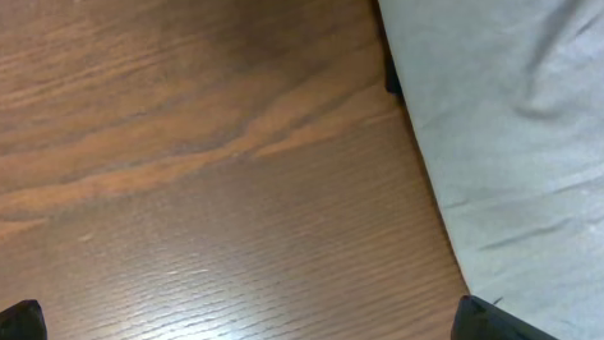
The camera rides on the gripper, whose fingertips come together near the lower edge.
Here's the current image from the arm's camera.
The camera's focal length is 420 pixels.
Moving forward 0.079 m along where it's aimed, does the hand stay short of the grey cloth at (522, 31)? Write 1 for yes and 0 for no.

1

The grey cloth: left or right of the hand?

right

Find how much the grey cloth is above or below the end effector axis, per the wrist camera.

up 0.052 m

